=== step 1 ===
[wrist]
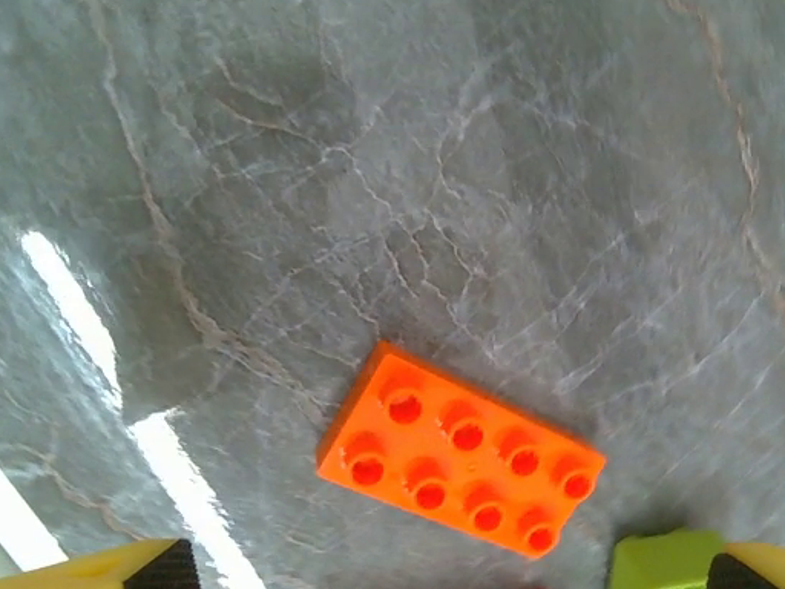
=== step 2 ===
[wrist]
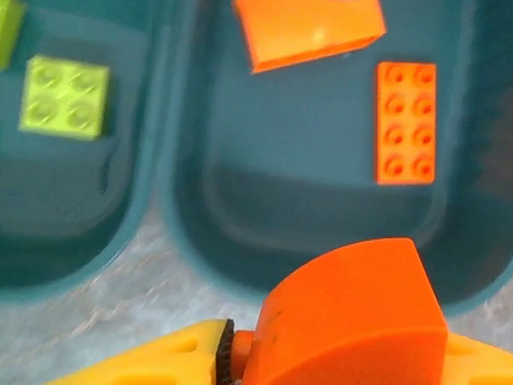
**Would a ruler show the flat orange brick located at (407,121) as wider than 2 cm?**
yes

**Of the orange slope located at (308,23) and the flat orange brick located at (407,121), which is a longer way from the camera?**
the flat orange brick

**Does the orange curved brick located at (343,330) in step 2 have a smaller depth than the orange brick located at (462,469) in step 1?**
yes

